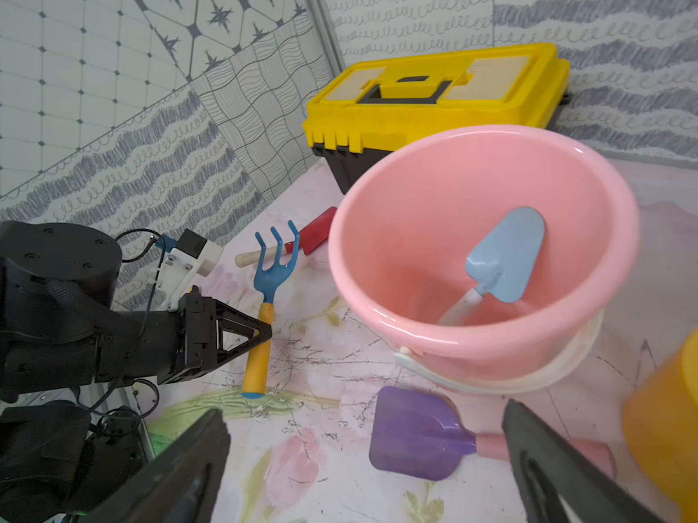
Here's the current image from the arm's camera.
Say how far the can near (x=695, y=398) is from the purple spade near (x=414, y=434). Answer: Best guess: 21.2cm.
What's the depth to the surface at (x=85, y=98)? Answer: That's 47.0cm.
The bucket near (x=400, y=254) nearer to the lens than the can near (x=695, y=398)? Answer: no
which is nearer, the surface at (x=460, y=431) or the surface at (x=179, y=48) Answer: The surface at (x=460, y=431).
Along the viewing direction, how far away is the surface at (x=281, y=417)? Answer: Estimated at 37.1cm.
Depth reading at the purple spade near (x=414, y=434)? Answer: Roughly 29.9cm.
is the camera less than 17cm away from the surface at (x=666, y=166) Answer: no
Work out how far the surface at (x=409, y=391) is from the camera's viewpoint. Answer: About 31.4cm.
